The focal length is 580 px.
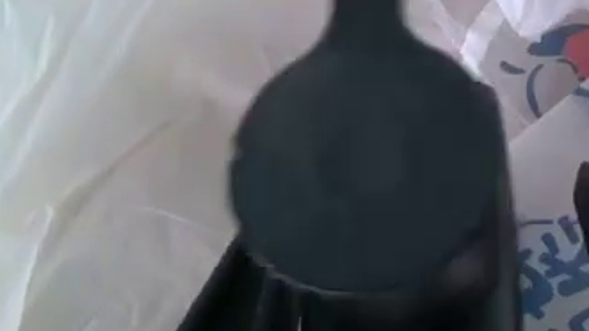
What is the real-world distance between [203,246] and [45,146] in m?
0.070

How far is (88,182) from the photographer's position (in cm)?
23.2

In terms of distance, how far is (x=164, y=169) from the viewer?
0.732 feet

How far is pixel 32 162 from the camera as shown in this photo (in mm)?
227

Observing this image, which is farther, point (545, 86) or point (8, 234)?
point (8, 234)

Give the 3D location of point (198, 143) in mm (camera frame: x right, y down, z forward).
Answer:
(-34, -8, 223)

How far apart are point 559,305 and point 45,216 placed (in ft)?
0.607

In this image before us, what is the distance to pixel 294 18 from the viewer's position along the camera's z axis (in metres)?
0.218

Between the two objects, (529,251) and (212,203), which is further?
(212,203)

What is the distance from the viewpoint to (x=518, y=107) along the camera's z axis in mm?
190

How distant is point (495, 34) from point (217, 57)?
0.330 feet

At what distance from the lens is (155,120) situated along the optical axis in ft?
0.755

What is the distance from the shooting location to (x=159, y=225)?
21.5cm

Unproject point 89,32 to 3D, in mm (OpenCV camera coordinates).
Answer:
(-69, -45, 220)

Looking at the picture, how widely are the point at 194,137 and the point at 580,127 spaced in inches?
5.34

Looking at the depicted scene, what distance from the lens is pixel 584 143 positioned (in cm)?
17.0

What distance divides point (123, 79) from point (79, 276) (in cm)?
7.4

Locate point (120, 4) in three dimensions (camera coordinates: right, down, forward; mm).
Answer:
(-58, -55, 217)

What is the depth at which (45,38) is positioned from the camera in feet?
0.699

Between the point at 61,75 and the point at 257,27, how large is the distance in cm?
7.0
